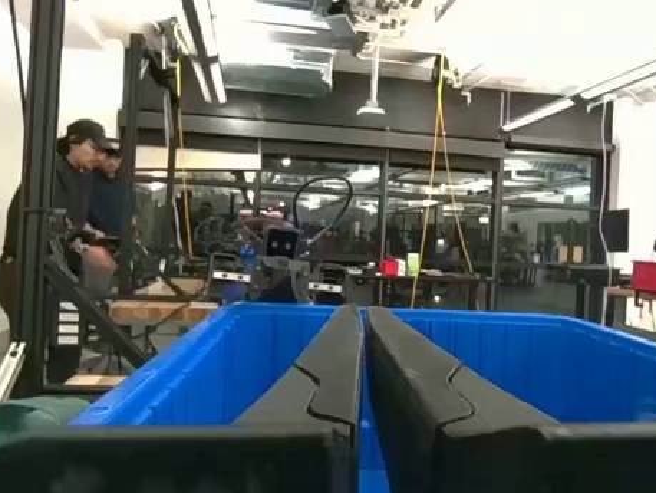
Q1. Where along the depth axis is the spot at pixel (326,161), counting from the camera? Report lengths in meters. Roughly is fine.
A1. 5.2 m

Q2. So how far away from us is the spot at pixel (415,150) in this picture? Report lengths in meters. Roughly is fine.
A2. 5.2 m

Q3. How far does the spot at pixel (399,131) lie from the point of view of this shot? Report lengths in meters. Roughly is fine.
A3. 5.2 m

